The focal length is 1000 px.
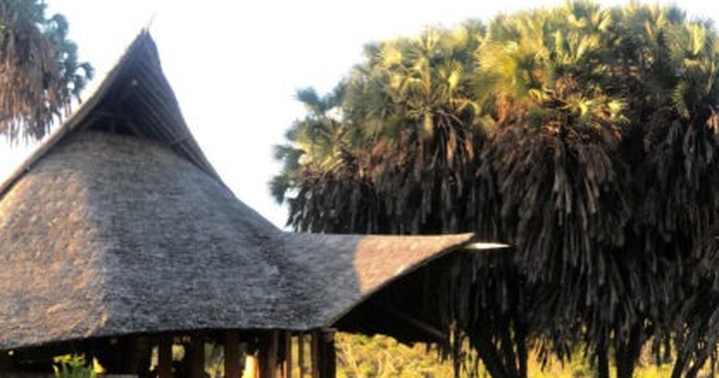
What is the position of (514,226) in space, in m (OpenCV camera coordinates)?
(3.36, 0.83, 21.62)

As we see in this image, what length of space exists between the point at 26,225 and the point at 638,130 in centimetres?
1269

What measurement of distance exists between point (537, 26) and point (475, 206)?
13.5 feet

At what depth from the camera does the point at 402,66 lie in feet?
78.8

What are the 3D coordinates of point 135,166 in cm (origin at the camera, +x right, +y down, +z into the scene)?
(-424, -42, 1888)

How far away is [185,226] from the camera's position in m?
17.1

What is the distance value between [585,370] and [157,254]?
33913 millimetres

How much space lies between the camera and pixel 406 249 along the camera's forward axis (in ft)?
54.1

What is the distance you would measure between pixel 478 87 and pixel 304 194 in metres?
5.37

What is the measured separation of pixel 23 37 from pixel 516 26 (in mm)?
18633

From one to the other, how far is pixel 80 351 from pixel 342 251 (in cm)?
511

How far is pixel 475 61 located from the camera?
78.0 feet

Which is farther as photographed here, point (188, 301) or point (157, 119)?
point (157, 119)

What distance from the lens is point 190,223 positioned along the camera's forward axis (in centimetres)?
1731

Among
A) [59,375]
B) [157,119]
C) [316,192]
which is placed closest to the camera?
[59,375]

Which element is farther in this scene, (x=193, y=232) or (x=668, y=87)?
(x=668, y=87)

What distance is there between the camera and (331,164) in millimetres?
24362

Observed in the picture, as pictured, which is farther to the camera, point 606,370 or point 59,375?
point 606,370

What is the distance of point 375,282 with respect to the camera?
1558 cm

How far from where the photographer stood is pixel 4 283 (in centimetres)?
1542

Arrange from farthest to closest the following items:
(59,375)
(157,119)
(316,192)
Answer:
(316,192) > (157,119) > (59,375)

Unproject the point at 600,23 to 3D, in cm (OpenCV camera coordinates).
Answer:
(531, -363, 2221)

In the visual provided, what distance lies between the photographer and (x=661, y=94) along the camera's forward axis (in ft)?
69.5
